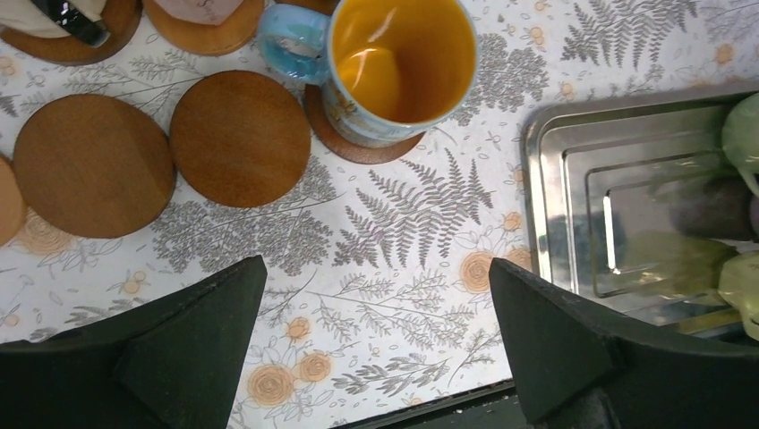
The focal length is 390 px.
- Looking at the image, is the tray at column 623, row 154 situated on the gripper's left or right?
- right
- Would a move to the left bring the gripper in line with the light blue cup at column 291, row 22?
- yep
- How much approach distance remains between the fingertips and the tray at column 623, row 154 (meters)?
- 0.212 m
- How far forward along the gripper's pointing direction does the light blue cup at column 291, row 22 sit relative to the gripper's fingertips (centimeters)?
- 13.7 cm
